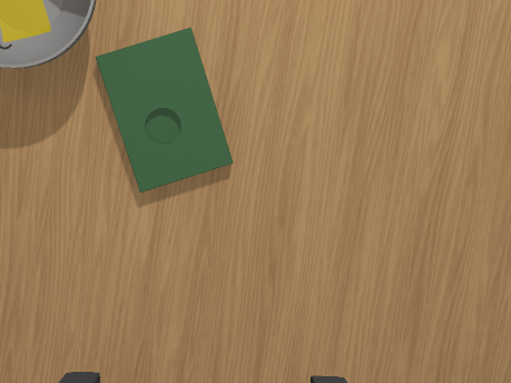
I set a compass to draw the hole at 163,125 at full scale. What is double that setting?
2.6 cm
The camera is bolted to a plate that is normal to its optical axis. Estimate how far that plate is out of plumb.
80 degrees
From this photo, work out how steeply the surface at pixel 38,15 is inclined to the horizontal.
0 degrees
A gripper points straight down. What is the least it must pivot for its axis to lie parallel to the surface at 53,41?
43 degrees
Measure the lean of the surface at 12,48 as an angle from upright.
42 degrees
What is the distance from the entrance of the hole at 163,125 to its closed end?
0.6 cm
